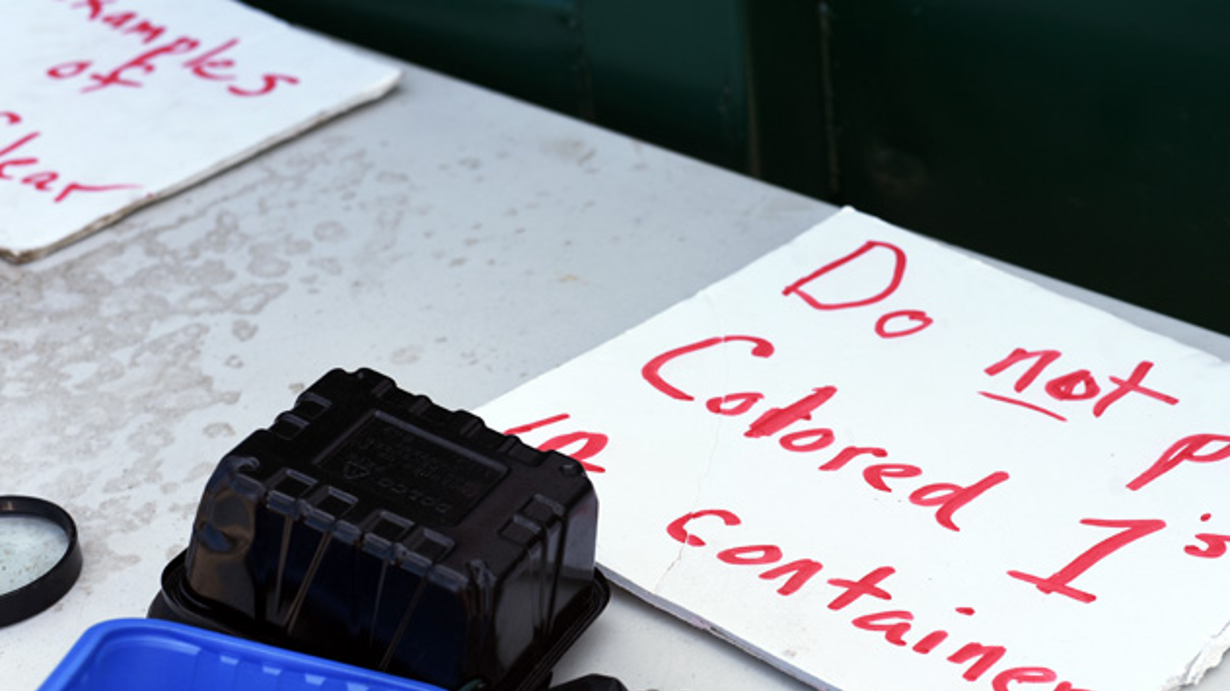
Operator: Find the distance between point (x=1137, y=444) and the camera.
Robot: 1013 millimetres
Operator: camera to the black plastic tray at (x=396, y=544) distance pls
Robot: 871 millimetres
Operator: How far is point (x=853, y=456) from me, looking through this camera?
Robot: 1016 millimetres
